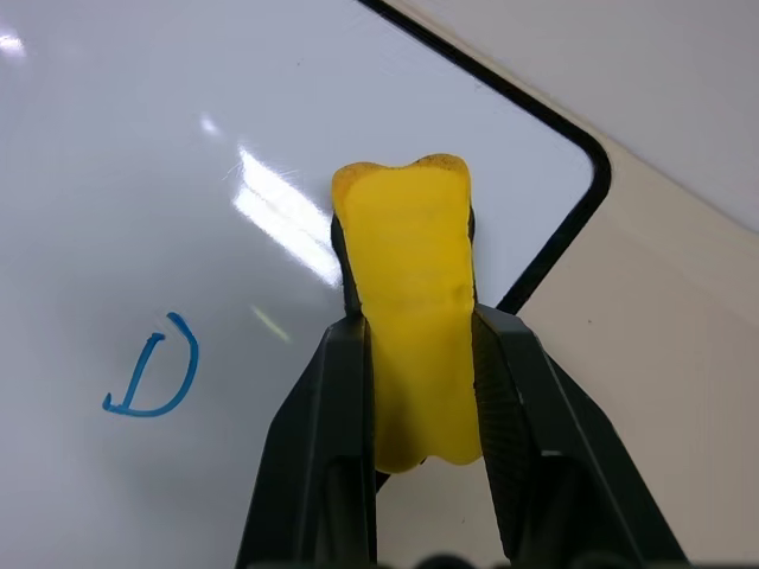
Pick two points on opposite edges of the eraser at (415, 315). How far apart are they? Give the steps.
Real size ~ 6.2 cm
Endpoints: (399, 167), (431, 456)
Size in the image = sqrt((431 - 399)**2 + (456 - 167)**2) = 291 px
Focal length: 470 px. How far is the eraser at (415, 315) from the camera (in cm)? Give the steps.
Depth = focal length * real size / size in the image = 470 * 6.2 / 291 = 10.0 cm
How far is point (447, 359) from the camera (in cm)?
9.6
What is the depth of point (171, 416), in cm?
12.7
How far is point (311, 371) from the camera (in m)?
0.078
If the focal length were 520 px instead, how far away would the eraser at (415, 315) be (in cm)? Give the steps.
Depth = focal length * real size / size in the image = 520 * 6.2 / 291 = 11.1 cm
